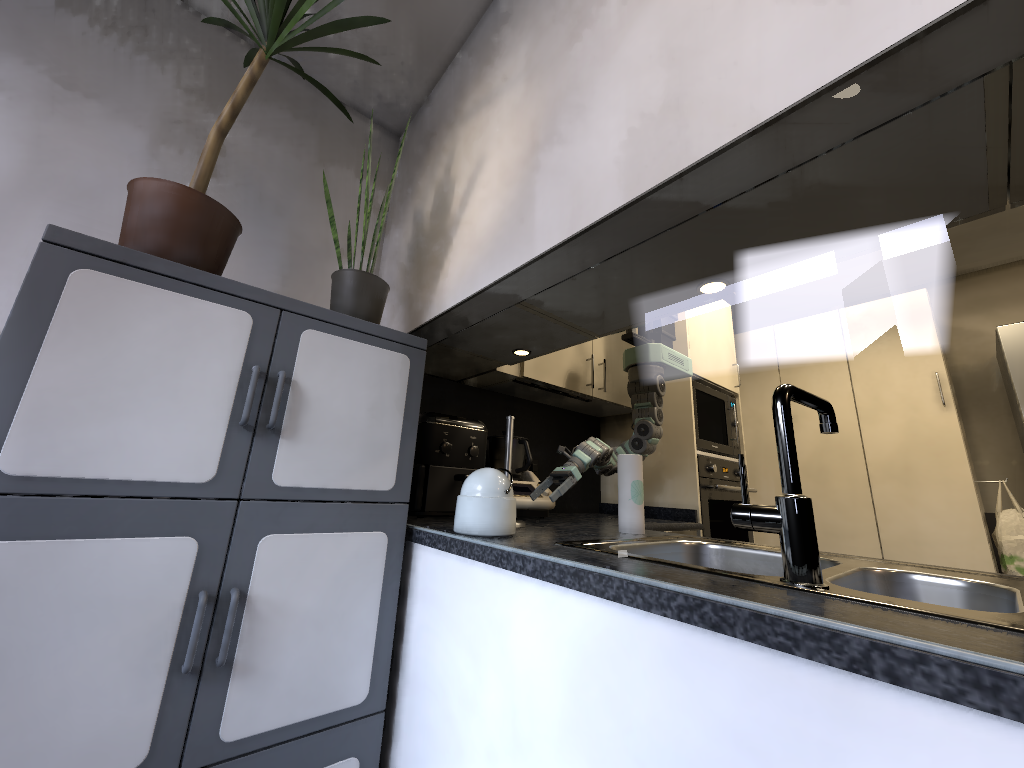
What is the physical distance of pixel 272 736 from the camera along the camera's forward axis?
2.361 feet

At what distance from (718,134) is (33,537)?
115.0cm

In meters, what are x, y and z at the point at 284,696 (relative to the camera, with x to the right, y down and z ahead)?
(-0.429, 0.589, 0.739)

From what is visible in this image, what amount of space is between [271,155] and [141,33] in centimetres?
44.7

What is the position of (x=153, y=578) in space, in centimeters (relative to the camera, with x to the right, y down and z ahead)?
(-59.7, 32.4, 65.3)

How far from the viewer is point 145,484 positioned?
66.7 centimetres

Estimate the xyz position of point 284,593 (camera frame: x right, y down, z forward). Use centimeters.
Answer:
(-44.4, 40.9, 76.6)

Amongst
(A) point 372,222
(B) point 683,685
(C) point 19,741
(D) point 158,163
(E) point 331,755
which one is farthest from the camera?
(A) point 372,222

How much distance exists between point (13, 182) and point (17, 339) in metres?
0.812

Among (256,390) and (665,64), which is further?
(256,390)

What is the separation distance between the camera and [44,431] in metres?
0.604

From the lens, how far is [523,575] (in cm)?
66.0

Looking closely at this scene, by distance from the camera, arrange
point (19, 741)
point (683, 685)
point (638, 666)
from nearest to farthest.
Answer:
point (683, 685) → point (638, 666) → point (19, 741)

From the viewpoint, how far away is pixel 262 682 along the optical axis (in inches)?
28.41

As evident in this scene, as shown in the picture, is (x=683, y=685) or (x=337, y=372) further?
(x=337, y=372)

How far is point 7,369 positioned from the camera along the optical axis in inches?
23.29

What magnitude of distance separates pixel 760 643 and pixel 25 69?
2.036m

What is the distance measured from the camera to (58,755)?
0.562m

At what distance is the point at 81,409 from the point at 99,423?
32 millimetres

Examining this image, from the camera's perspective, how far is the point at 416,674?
83.9cm

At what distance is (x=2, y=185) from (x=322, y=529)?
1.228 meters

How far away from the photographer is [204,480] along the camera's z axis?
2.351ft

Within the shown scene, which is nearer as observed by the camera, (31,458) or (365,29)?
(31,458)
